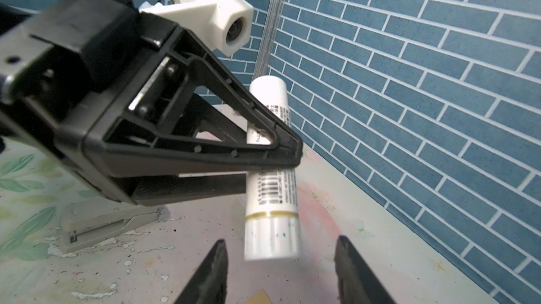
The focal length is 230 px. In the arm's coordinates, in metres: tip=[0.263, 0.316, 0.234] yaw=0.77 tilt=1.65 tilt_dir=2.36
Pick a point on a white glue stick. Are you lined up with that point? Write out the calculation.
White glue stick: at (272, 222)
Spot straight below the gripper: (275, 249)
Gap right in the image ≈ -0.004 m
Gap up in the image ≈ 0.003 m
Image right, in the arm's axes = (cos(yaw), sin(yaw)) = (cos(0.77), sin(0.77)) = (0.718, 0.696)
Image up, in the arm's axes = (-sin(yaw), cos(yaw)) = (-0.696, 0.718)
Move = gap right × image right + gap up × image up = -0.004 × (0.718, 0.696) + 0.003 × (-0.696, 0.718) = (-0.005, -0.001) m
Goal = tip + move = (0.263, 0.316) + (-0.005, -0.001) = (0.258, 0.315) m
Distance to move = √((-0.005)² + (-0.001)²) = 0.005 m
Lined up (within 0.02 m)? 0.005 < 0.02, so yes
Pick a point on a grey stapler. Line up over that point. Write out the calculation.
Grey stapler: at (106, 227)
Spot straight below the gripper: (275, 249)
Gap right in the image ≈ -0.163 m
Gap up in the image ≈ 0.158 m
Image right, in the arm's axes = (cos(yaw), sin(yaw)) = (cos(0.77), sin(0.77)) = (0.718, 0.696)
Image up, in the arm's axes = (-sin(yaw), cos(yaw)) = (-0.696, 0.718)
Move = gap right × image right + gap up × image up = -0.163 × (0.718, 0.696) + 0.158 × (-0.696, 0.718) = (-0.227, 0.000) m
Goal = tip + move = (0.263, 0.316) + (-0.227, 0.000) = (0.036, 0.316) m
Distance to move = √((-0.227)² + 0.000²) = 0.227 m
Lined up already (within 0.02 m)? 0.227 ≥ 0.02, so no
